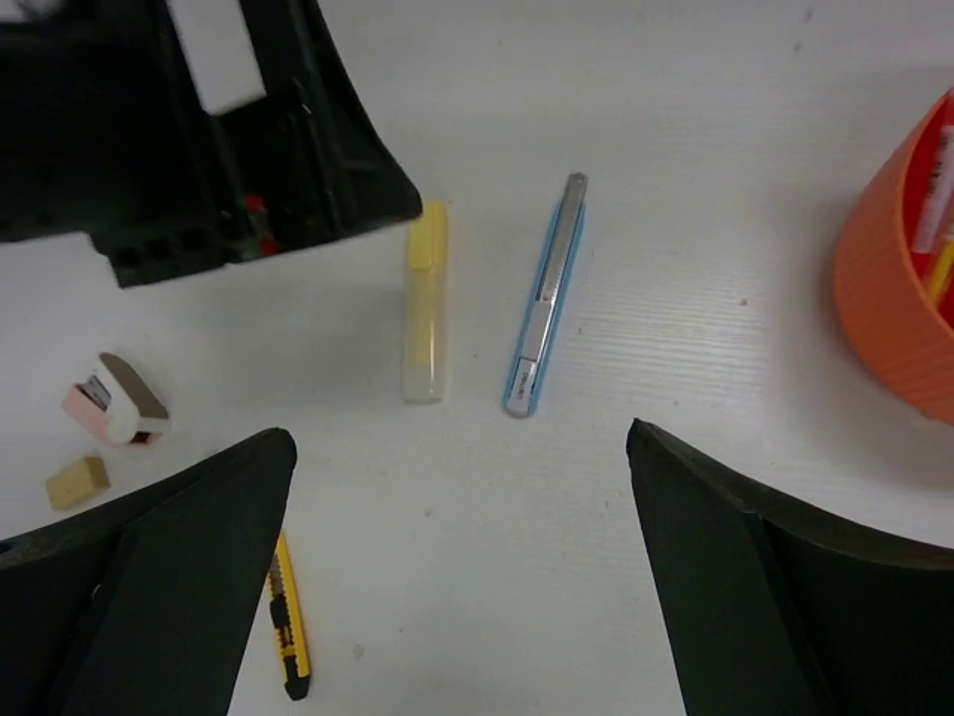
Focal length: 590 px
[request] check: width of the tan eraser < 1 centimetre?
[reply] no
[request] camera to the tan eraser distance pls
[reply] Estimated at 36.0 centimetres.
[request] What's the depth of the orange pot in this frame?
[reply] The depth is 23.0 centimetres.
